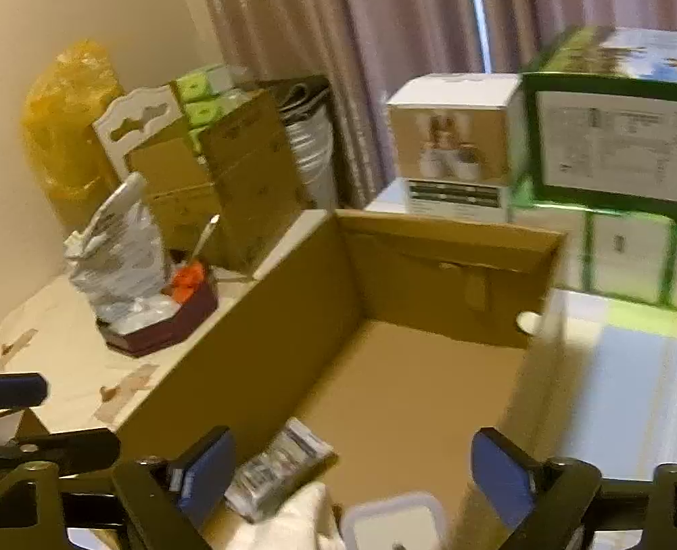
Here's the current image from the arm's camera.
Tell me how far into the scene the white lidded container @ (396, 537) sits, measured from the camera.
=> 11.3 inches
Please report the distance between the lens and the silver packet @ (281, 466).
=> 14.8 inches
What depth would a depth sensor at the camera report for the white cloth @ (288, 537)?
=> 11.5 inches
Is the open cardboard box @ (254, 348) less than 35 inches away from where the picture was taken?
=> Yep
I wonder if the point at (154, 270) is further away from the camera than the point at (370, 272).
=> Yep
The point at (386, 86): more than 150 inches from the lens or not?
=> Nope
